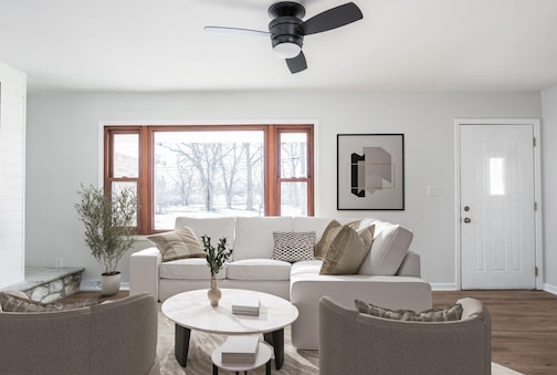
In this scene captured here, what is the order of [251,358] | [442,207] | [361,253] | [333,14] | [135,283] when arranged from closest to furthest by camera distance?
[251,358] → [333,14] → [361,253] → [135,283] → [442,207]

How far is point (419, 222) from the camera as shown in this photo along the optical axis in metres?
4.65

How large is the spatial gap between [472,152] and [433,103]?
0.78 m

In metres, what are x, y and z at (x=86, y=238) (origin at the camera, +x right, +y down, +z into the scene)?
(-2.42, 0.64, 4.75)

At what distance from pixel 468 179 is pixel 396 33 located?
241 cm

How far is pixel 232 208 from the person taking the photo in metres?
4.85

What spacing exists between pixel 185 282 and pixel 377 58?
291 centimetres

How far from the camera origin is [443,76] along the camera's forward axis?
413cm

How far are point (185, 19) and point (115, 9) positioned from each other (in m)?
0.48

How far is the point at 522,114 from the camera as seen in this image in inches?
183

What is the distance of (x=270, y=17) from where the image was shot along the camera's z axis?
8.95 feet

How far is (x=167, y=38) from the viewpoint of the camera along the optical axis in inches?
125

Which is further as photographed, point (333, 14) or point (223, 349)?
point (333, 14)

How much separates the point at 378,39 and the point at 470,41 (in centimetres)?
80

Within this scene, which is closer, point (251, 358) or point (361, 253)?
point (251, 358)

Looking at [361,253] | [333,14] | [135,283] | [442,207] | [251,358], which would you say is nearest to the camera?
[251,358]

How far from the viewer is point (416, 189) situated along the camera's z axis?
15.3 feet

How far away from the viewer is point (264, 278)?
3.69m

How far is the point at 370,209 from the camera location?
184 inches

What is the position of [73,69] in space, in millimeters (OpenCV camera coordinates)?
(-2135, -1231, 3950)

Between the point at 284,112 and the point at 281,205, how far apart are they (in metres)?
1.19

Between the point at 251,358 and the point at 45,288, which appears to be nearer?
the point at 251,358

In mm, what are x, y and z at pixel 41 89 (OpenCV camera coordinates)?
(-2904, -1203, 4648)
